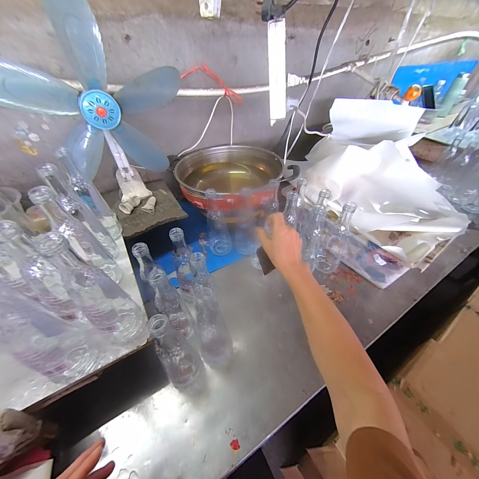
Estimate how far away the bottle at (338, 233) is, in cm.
54.6
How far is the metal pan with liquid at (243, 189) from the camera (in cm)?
68.3
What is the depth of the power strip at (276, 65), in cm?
44.7
